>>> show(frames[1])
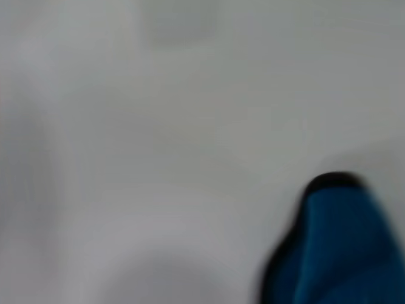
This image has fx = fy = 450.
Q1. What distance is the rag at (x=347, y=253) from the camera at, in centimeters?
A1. 23.1 centimetres

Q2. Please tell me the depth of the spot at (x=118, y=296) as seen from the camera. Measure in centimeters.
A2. 28.9 centimetres

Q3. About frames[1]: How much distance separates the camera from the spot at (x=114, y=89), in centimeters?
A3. 31.0 centimetres

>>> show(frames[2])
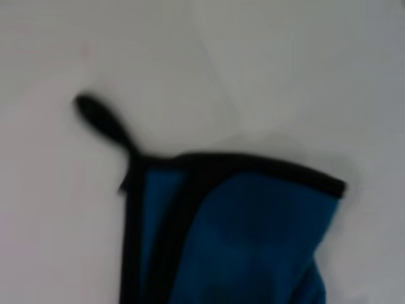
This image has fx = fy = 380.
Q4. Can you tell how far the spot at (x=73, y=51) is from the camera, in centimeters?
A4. 20.4 centimetres

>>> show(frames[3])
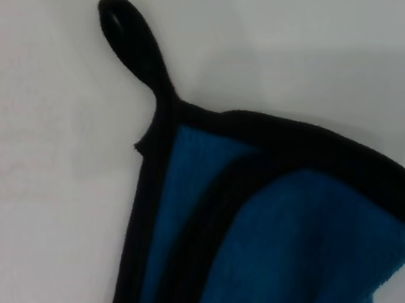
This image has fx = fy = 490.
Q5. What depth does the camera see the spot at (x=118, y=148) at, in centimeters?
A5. 18.7 centimetres

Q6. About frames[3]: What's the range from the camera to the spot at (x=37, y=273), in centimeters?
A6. 18.3 centimetres

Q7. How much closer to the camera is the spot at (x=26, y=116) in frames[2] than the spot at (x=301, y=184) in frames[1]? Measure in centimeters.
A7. 6.7 centimetres

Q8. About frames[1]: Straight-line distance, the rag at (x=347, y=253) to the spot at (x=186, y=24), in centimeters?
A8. 18.0 centimetres

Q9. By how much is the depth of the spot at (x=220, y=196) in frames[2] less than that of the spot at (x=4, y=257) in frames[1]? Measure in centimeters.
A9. 9.9 centimetres

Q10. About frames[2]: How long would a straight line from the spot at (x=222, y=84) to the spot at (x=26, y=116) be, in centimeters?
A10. 10.6 centimetres

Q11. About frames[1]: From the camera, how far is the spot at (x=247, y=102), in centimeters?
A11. 28.2 centimetres

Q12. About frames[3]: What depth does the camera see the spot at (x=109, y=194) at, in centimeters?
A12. 18.8 centimetres

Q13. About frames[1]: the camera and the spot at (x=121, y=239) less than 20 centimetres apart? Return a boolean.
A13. false

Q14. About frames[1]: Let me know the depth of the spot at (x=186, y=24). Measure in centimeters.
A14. 30.6 centimetres

